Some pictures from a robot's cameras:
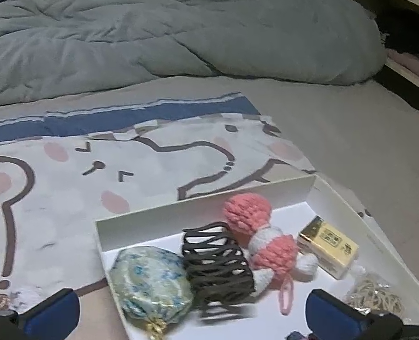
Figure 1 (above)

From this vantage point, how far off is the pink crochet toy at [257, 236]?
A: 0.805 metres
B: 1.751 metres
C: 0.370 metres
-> C: 0.370 metres
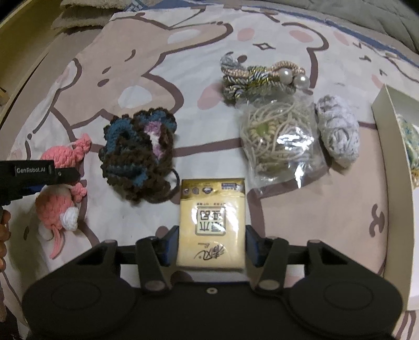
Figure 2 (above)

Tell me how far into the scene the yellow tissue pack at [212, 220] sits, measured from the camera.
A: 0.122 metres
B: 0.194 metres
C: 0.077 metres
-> A: 0.122 metres
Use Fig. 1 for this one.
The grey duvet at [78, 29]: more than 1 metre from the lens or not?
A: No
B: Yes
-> A: No
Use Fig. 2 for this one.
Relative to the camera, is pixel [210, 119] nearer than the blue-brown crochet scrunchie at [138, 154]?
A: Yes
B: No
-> B: No
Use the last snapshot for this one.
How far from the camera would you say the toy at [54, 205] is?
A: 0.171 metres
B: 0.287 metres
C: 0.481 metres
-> A: 0.171 metres
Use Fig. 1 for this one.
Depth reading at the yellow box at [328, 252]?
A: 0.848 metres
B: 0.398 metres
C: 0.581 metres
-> B: 0.398 metres
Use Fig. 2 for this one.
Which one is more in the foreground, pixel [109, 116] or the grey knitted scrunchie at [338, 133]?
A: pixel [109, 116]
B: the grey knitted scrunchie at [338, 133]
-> B: the grey knitted scrunchie at [338, 133]
